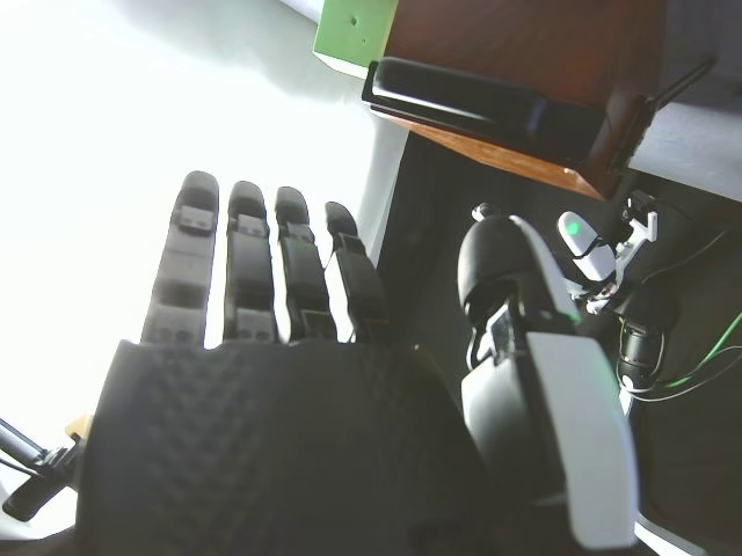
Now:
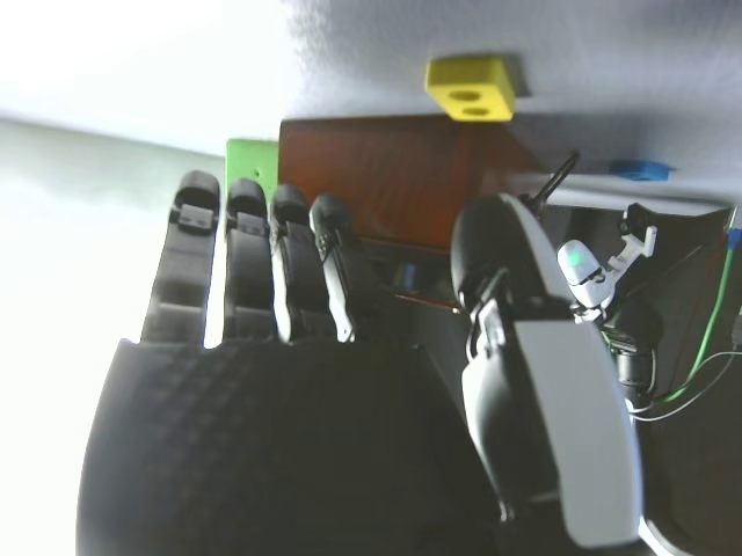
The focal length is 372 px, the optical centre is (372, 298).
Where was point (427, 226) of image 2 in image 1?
[560, 70]
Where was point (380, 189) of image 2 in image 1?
[518, 20]
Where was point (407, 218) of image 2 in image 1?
[540, 57]
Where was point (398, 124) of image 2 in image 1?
out of view
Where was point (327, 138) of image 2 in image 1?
out of view
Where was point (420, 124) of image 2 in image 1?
out of view
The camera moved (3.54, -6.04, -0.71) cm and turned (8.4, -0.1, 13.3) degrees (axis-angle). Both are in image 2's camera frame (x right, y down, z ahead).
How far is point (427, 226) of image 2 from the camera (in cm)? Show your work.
Same point in image 1: (560, 70)
Lens distortion: too large to triangulate
Estimated depth ~ 18.4 cm
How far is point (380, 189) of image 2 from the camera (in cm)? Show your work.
Same point in image 1: (518, 20)
Lens distortion: too large to triangulate
Estimated depth ~ 19.1 cm
